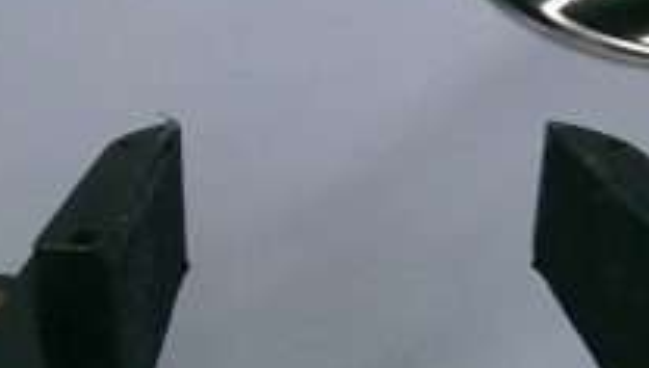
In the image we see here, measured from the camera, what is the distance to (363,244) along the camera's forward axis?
210 millimetres

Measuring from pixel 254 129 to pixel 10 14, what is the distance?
195mm

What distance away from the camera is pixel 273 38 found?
27.2 cm

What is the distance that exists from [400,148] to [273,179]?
0.045 meters

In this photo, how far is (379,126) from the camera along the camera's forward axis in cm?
23.1

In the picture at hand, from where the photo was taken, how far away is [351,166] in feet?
0.744

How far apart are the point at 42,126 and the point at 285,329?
160mm

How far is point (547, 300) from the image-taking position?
0.606ft

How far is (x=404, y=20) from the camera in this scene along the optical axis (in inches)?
9.97

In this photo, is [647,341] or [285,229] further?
[285,229]

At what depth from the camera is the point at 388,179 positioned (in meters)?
0.219

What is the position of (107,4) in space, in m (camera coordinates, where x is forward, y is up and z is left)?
(0.327, 0.089, 0.108)

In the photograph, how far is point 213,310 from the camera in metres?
0.216

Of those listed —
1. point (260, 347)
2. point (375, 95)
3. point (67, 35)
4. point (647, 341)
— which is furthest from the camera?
point (67, 35)

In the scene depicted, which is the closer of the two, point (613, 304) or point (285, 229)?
point (613, 304)

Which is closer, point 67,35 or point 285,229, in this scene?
point 285,229

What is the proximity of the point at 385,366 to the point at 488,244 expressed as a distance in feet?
0.147

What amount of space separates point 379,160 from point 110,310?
0.523 ft

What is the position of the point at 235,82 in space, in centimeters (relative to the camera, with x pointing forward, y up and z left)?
(26.6, 4.1, 3.6)

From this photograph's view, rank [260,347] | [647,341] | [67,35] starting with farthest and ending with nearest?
1. [67,35]
2. [260,347]
3. [647,341]

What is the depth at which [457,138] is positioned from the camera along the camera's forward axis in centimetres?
21.8

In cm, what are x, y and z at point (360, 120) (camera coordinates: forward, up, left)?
(23.6, 2.3, -1.2)

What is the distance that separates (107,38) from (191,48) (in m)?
0.053
